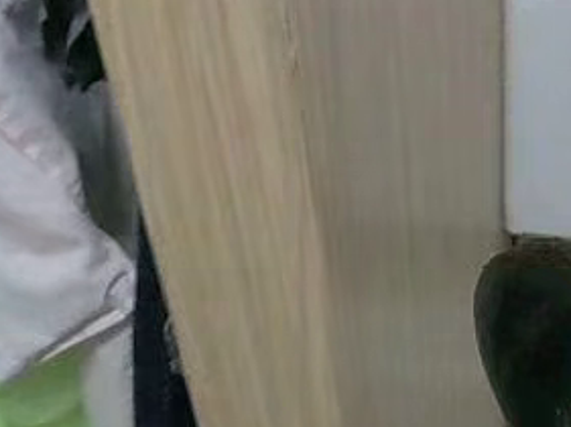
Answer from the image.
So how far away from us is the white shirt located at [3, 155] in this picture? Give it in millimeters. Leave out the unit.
408
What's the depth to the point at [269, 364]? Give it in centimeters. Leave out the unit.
21.3
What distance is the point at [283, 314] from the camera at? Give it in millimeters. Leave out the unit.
202
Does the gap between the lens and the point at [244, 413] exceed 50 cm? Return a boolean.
False
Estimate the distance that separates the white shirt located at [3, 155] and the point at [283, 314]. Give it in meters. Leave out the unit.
0.257
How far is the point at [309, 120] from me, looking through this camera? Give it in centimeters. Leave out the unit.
17.7
